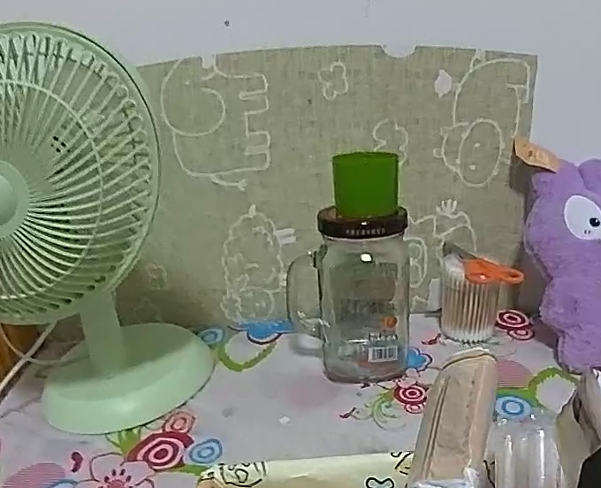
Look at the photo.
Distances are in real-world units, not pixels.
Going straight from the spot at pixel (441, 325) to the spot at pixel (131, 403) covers 30.6 cm.
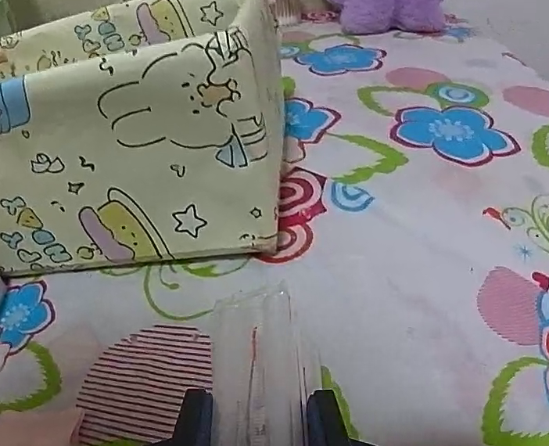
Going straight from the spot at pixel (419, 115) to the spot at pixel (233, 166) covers 18.0 cm.
